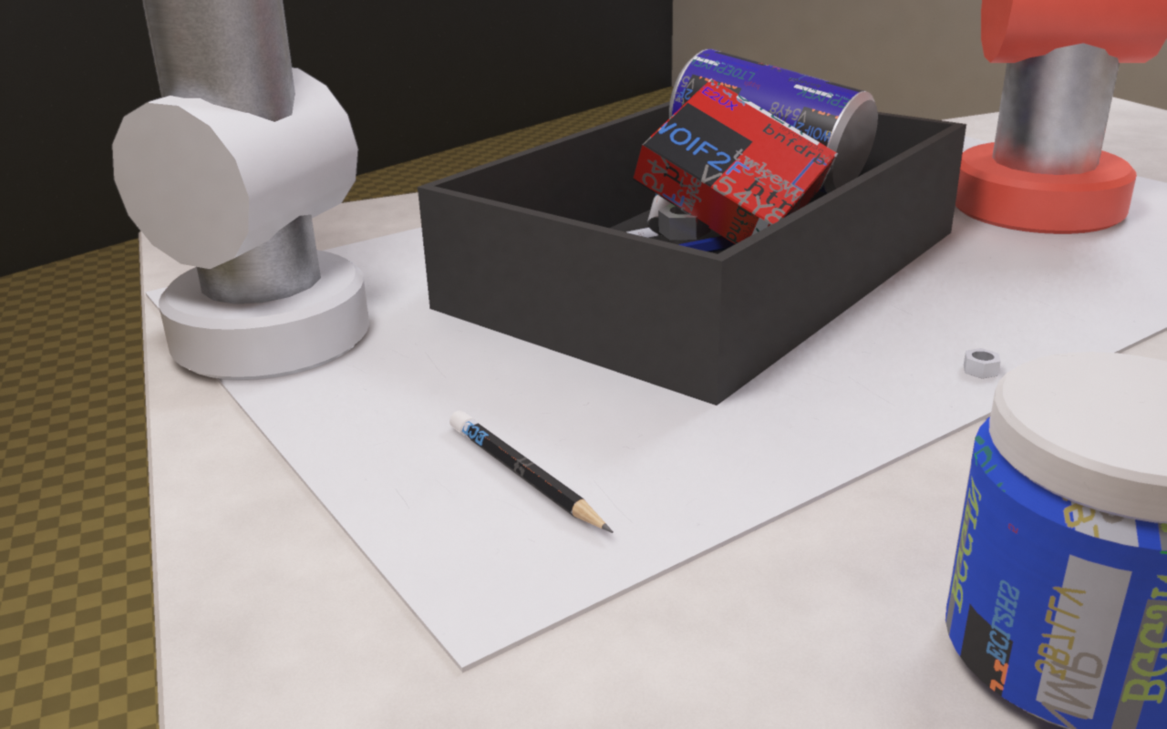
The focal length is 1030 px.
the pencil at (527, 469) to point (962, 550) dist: 18 centimeters
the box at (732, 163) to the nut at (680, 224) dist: 4 centimeters
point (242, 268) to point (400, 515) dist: 18 centimeters
